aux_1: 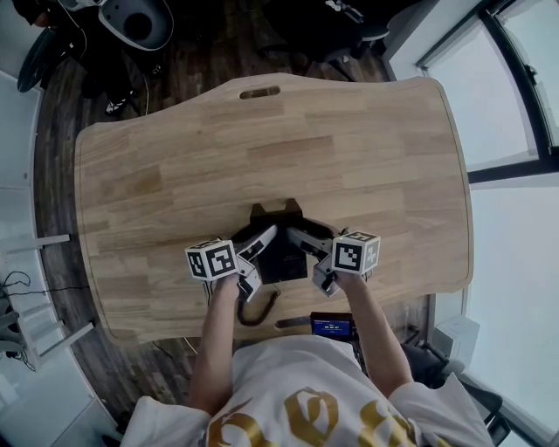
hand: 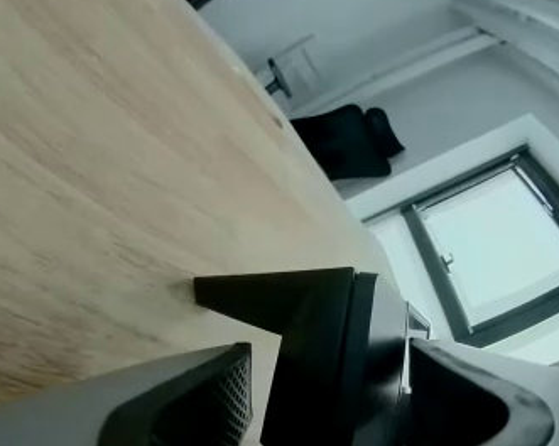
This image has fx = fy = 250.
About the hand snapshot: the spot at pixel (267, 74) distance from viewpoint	1.58 meters
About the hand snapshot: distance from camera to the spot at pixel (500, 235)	1.12 meters
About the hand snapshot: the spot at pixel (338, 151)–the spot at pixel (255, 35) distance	1.09 meters
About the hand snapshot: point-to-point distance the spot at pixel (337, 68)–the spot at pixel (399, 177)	1.11 meters
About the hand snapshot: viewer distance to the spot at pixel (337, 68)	1.81 meters
